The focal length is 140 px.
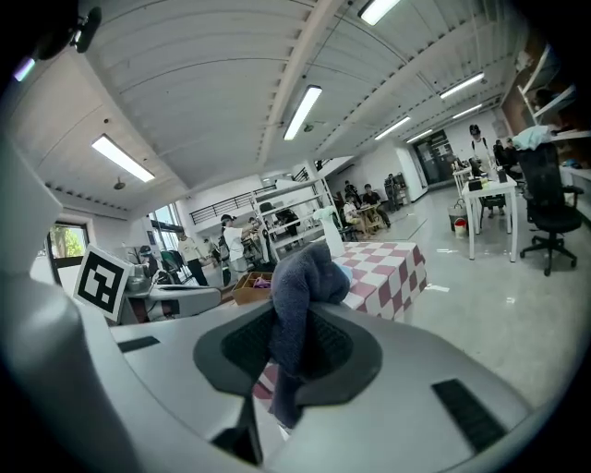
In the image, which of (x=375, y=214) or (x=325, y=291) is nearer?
(x=325, y=291)

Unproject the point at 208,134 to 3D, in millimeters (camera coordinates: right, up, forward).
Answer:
(-1376, 1594, 1789)

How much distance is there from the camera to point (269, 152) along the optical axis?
3.14m

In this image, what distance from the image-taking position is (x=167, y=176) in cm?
223.5

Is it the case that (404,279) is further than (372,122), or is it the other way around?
(372,122)

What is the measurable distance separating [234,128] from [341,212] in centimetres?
318.5

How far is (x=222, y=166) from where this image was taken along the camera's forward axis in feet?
9.60

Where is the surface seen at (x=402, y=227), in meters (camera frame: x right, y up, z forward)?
(2.568, 0.110, 2.796)

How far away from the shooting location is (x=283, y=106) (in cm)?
163.4

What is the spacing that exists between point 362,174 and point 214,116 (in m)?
5.04

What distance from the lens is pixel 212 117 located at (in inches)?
59.91

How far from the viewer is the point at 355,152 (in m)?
4.35

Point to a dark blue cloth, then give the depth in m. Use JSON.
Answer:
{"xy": [303, 278], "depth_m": 0.091}

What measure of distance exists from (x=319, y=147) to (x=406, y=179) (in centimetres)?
342.5

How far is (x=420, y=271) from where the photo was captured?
51.0cm

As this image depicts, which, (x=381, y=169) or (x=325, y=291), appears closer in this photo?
(x=325, y=291)

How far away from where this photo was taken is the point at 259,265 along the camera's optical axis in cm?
250.0

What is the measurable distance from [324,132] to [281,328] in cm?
403.9
